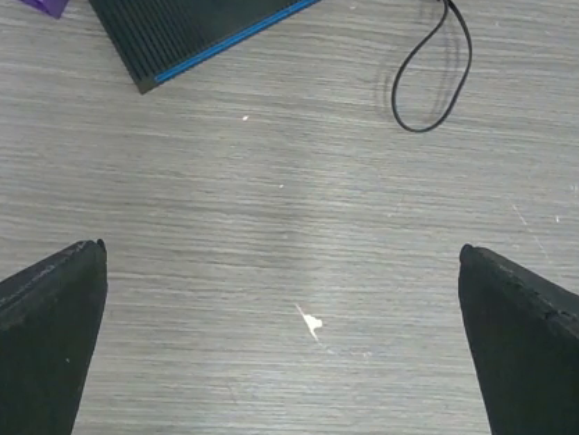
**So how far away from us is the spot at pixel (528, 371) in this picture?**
The spot at pixel (528, 371) sits about 4.2 inches away.

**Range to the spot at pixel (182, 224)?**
I'd estimate 13.8 inches.

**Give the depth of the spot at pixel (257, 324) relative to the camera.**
Roughly 14.0 inches.

